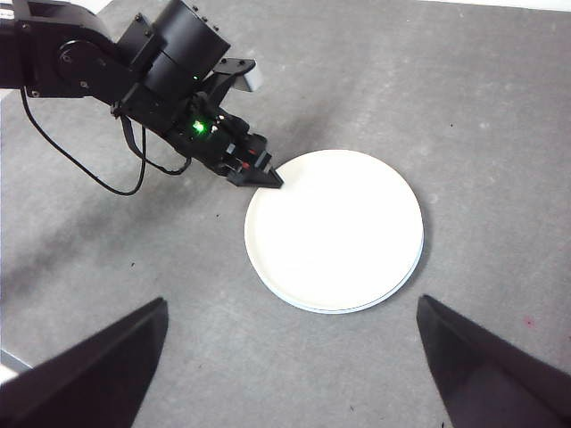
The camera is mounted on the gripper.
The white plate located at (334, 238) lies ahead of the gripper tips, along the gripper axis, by 33.2 cm.
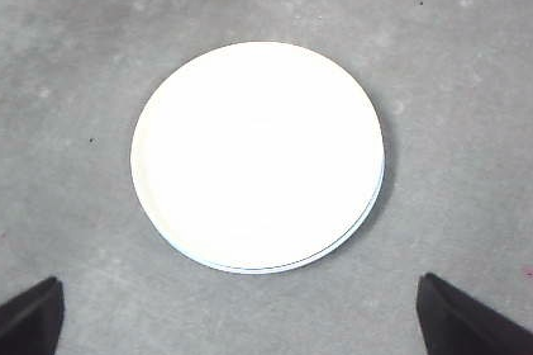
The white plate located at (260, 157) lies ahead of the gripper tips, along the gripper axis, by 34.7 cm.
